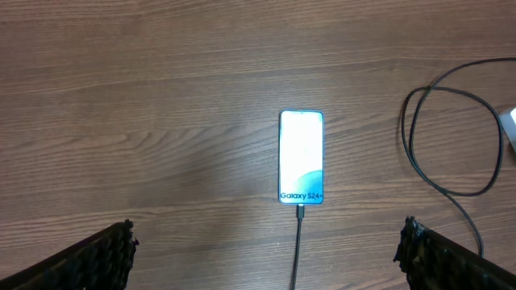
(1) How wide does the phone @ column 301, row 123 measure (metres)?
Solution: 0.076
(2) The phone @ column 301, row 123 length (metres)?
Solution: 0.158
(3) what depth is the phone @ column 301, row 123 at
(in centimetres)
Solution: 44.9
